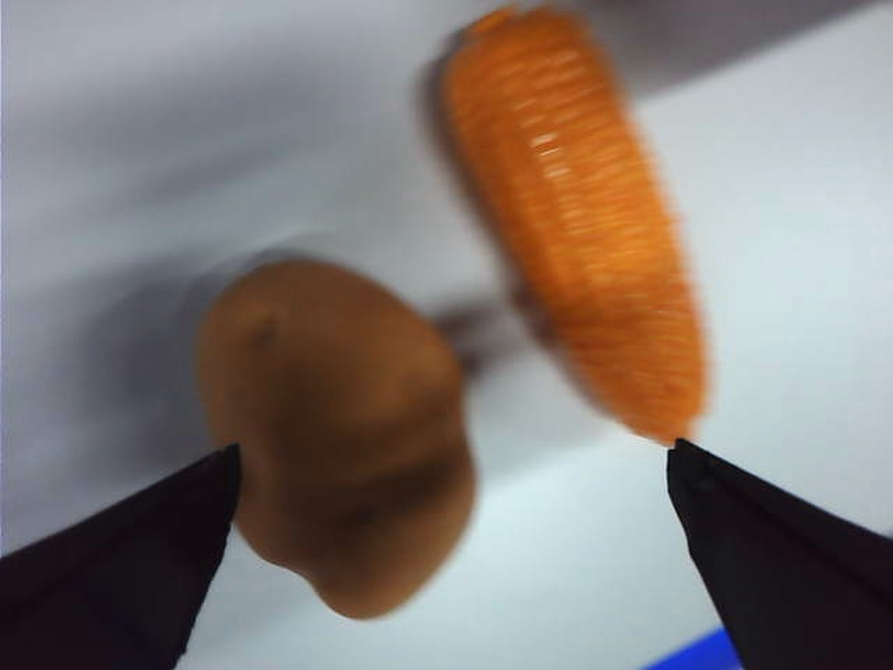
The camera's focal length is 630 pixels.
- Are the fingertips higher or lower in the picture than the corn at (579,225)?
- The fingertips are lower in the picture.
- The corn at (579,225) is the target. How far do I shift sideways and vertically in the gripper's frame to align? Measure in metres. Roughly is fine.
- It's 0.03 metres to the right and 0.04 metres up.
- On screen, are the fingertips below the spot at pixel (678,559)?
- No.
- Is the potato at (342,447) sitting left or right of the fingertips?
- For the potato at (342,447), it's left.
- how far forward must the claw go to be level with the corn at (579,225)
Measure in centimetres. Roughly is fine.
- Estimated 6 centimetres.
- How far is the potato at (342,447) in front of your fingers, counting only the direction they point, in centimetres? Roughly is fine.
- Roughly 2 centimetres ahead of the tips.
